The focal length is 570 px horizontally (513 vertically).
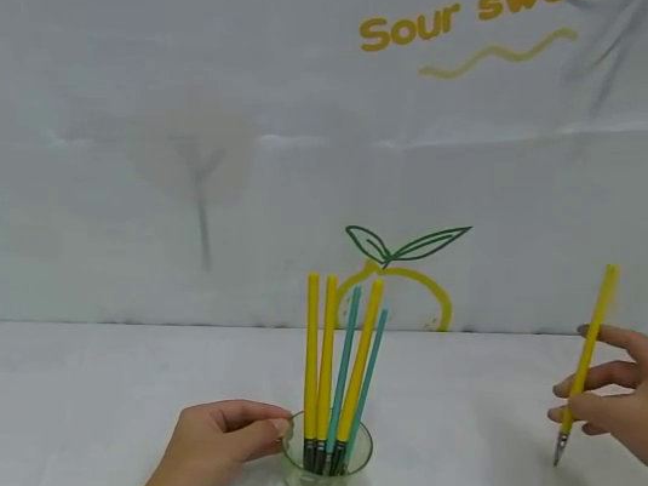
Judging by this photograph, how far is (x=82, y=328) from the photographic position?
62.6cm

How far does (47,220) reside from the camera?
0.540 meters

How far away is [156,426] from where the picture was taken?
501 millimetres

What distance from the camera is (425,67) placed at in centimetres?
45.4

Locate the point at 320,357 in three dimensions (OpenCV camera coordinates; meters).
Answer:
(-0.004, 0.106, 0.468)

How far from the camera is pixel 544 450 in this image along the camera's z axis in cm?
53.5

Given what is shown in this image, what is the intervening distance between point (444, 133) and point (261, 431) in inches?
11.87

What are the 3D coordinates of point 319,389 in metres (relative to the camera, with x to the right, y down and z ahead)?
(-0.004, 0.136, 0.465)

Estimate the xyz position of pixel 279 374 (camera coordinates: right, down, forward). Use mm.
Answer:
(-46, 153, 580)

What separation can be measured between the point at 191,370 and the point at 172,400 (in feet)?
0.172

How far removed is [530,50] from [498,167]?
0.339 feet

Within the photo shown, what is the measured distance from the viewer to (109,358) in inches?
22.57

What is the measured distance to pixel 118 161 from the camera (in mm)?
500

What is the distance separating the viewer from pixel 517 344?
2.141 feet

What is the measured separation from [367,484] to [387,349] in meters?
0.179

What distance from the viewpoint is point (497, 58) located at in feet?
1.495
